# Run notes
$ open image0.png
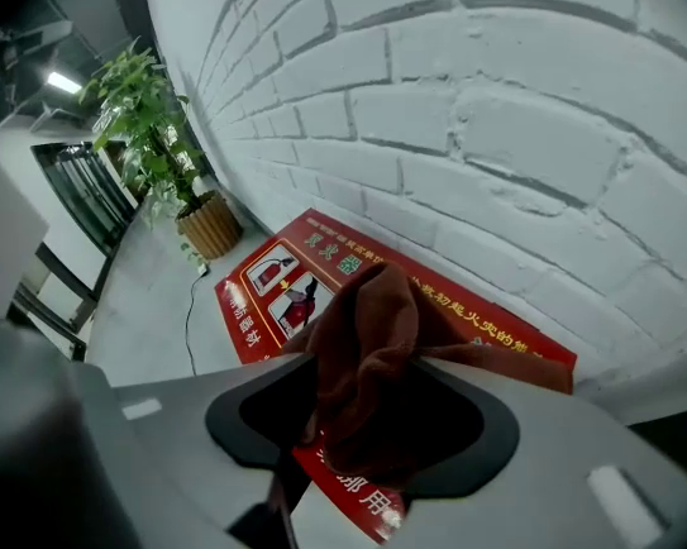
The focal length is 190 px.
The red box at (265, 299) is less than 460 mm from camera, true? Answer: yes
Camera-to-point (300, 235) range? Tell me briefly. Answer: 250 mm from the camera.
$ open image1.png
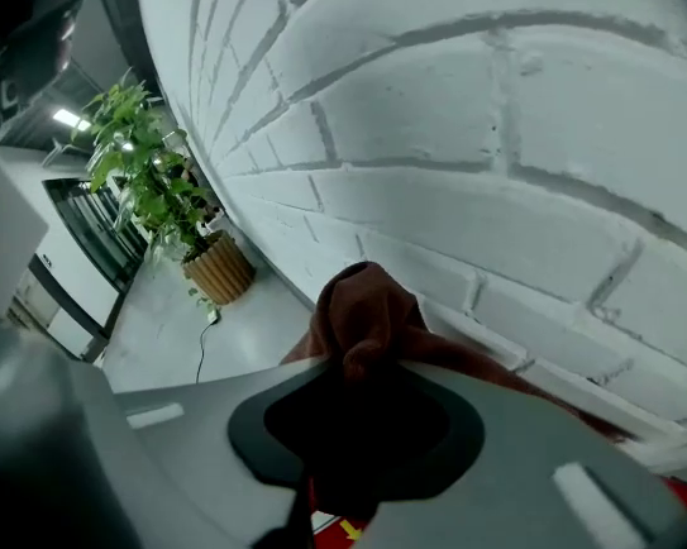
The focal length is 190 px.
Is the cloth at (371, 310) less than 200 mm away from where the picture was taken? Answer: yes
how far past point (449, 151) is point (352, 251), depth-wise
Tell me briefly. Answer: My estimate is 157 mm.
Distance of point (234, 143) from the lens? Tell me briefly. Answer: Depth: 320 mm.
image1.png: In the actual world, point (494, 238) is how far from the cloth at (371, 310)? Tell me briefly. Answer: roughly 79 mm
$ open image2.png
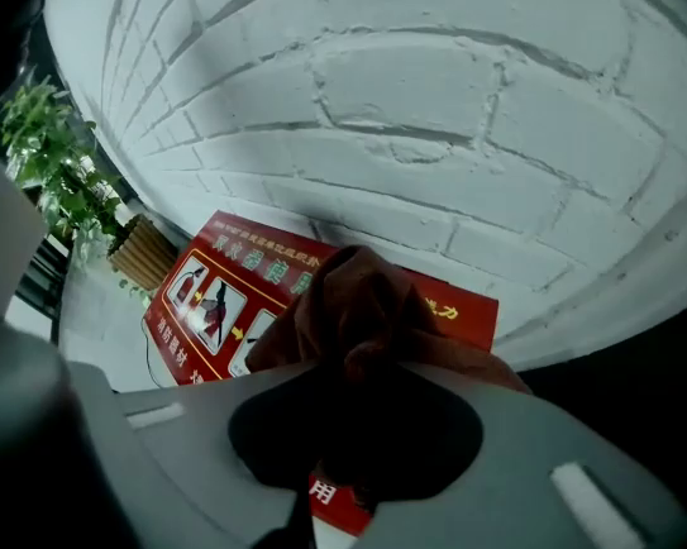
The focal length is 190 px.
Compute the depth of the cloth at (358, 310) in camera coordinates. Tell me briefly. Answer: Maybe 102 mm.
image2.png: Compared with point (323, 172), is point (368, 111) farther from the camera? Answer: no
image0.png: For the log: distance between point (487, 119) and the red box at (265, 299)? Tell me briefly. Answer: roughly 257 mm
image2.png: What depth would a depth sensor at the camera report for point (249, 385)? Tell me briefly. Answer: 71 mm from the camera.
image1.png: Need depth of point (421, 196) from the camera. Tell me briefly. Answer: Somewhere near 106 mm.
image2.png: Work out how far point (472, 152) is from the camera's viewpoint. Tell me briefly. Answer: I'd estimate 95 mm.
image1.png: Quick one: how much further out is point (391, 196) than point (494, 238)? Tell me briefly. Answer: Around 42 mm deeper.
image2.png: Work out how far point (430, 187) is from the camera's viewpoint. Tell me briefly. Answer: Roughly 134 mm.
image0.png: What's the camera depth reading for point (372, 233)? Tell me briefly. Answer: The depth is 311 mm.
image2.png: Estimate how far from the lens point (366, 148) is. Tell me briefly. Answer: It's 135 mm away.
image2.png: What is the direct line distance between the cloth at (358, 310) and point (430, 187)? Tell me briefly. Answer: It comes to 113 mm.
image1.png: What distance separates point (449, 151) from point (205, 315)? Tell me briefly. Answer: Looks like 1626 mm.
